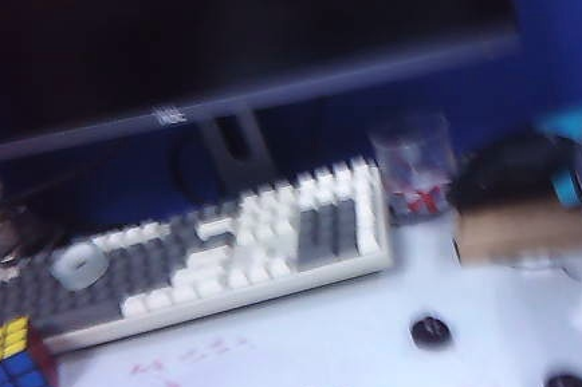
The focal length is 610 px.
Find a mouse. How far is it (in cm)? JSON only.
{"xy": [514, 169], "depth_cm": 51.8}
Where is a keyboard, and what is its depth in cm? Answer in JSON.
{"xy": [282, 240], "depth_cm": 57.2}
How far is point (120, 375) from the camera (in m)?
0.523
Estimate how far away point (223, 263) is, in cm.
56.4
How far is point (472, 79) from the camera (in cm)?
63.5
